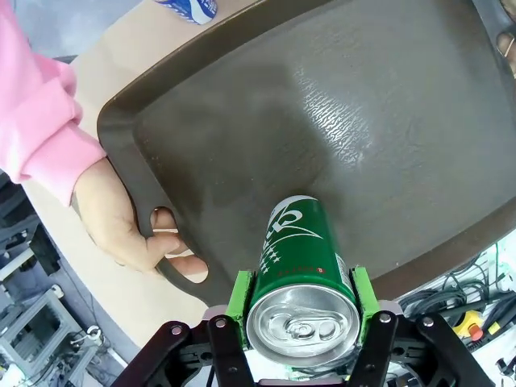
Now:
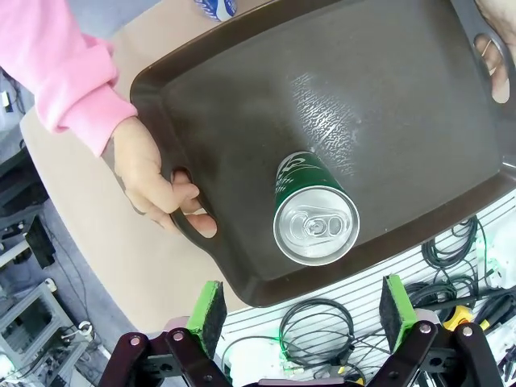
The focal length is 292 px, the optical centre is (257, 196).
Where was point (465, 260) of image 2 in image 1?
[476, 264]
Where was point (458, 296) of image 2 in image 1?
[468, 301]
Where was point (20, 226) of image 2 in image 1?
[24, 234]
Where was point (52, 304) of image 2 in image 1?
[60, 310]
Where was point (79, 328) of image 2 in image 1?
[88, 333]
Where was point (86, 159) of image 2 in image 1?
hidden
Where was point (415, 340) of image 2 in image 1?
on the gripper
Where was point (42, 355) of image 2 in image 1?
[52, 362]
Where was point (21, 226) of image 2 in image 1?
[25, 235]
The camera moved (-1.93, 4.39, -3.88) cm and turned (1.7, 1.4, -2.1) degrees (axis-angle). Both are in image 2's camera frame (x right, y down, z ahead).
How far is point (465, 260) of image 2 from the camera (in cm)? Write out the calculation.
In image 1: (476, 264)
Lens distortion: too large to triangulate
Depth ~ 66.1 cm
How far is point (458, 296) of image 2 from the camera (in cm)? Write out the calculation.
In image 1: (468, 301)
Lens distortion: too large to triangulate
Depth ~ 68.3 cm
